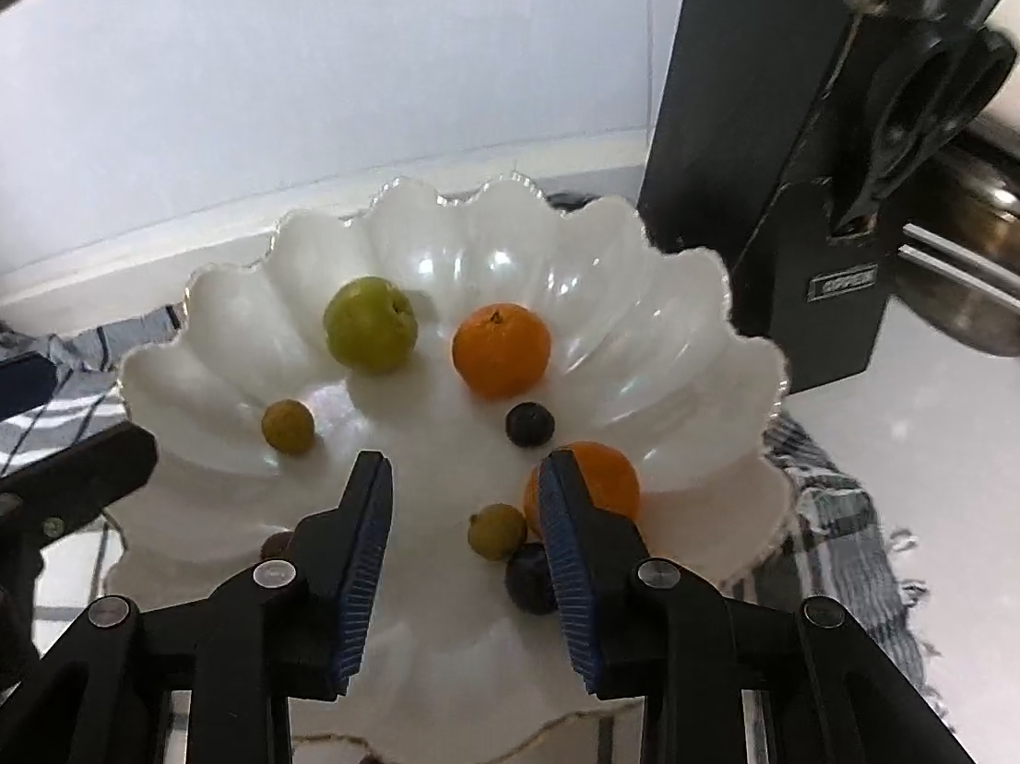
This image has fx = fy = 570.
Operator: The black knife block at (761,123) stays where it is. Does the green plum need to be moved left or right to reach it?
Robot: right
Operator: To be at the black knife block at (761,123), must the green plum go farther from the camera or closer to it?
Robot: closer
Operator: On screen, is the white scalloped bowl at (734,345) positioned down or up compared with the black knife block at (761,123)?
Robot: down
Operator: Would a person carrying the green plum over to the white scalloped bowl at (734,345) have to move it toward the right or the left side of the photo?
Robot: right
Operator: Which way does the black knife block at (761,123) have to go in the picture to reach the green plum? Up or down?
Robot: down
